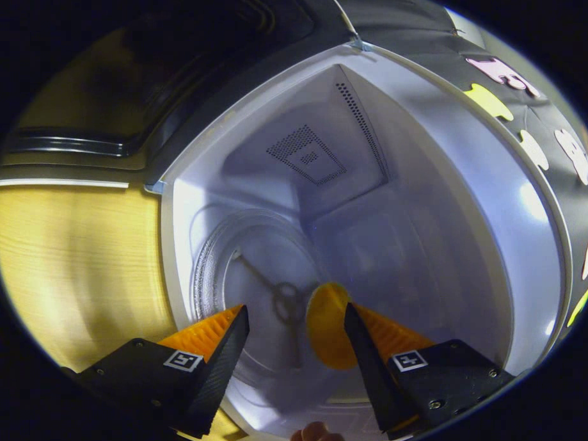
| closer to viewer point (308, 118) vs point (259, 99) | point (259, 99) |
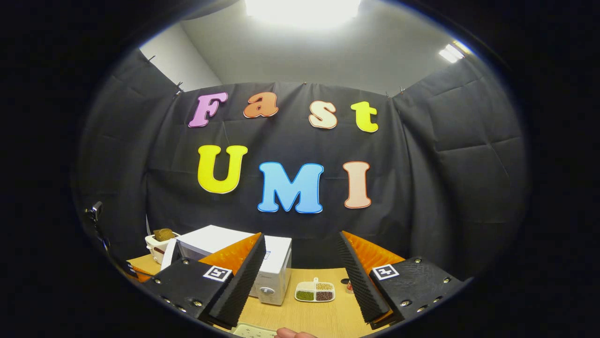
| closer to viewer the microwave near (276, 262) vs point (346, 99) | microwave near (276, 262) |
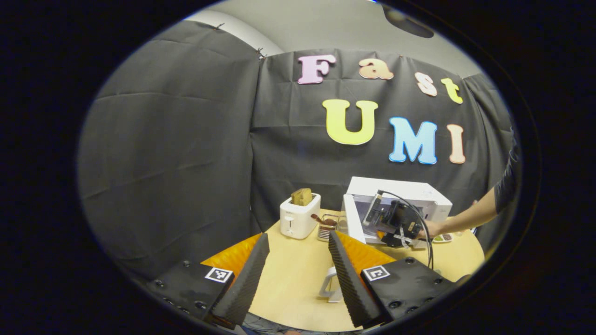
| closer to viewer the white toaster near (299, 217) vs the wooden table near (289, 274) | wooden table |
